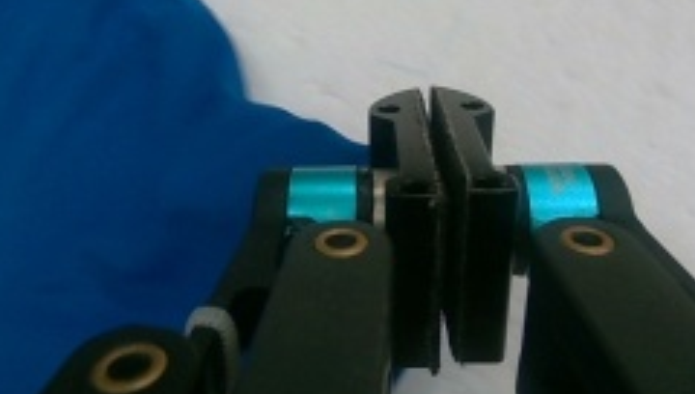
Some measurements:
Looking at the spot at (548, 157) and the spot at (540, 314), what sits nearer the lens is the spot at (540, 314).
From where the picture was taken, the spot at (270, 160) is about 14.4 centimeters away.
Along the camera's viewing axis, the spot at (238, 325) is 7.4 centimeters out.
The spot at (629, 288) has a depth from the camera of 6.5 centimeters.
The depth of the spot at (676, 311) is 6.1 centimeters.
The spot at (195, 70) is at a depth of 16.3 centimeters.
